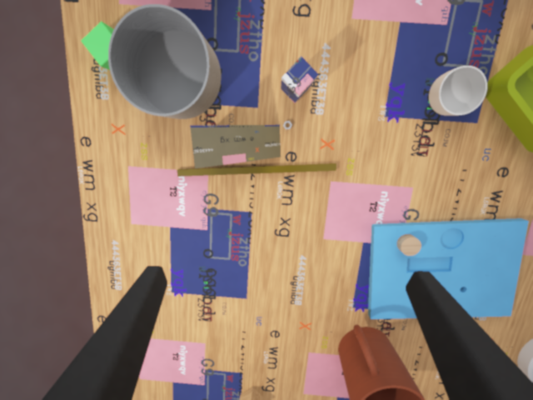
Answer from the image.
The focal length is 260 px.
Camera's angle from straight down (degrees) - 14 degrees
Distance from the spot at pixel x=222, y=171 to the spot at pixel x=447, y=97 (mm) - 290 millimetres
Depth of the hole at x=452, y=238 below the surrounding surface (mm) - 4 millimetres
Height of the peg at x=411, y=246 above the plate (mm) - 12 millimetres
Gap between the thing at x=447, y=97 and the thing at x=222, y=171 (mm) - 131 millimetres
